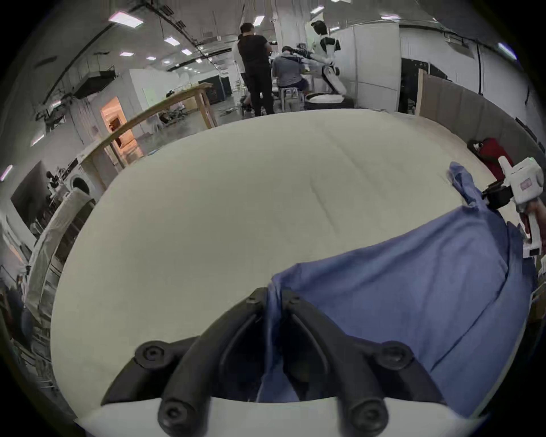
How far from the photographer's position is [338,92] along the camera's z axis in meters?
1.735

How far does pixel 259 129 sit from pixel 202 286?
21.45 inches

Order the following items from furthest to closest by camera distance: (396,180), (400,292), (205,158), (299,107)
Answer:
(299,107) → (205,158) → (396,180) → (400,292)

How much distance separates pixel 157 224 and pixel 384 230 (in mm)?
382

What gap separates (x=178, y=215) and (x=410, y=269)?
36.1 centimetres

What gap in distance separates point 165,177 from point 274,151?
32.5cm

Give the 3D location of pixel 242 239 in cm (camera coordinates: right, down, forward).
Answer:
(-4.0, 2.7, 20.9)

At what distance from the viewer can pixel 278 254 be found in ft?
0.612

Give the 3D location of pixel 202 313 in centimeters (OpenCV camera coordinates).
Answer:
(-7.8, 10.4, 14.8)

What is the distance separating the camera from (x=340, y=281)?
13.5 centimetres

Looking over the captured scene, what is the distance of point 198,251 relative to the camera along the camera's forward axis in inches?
8.11

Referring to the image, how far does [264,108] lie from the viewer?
2198 millimetres

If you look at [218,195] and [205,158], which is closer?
[218,195]

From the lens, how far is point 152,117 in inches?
159.09

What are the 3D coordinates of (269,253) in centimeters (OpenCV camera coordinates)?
(-0.4, 4.1, 19.0)

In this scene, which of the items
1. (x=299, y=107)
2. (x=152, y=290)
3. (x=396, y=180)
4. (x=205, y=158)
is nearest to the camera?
(x=152, y=290)

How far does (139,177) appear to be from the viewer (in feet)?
1.582

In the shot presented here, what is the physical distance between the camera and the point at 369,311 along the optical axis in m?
0.114

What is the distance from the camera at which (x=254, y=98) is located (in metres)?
2.067

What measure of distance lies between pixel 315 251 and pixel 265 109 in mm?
2666

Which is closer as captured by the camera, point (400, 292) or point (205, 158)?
point (400, 292)

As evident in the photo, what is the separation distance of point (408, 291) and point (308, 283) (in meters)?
0.109
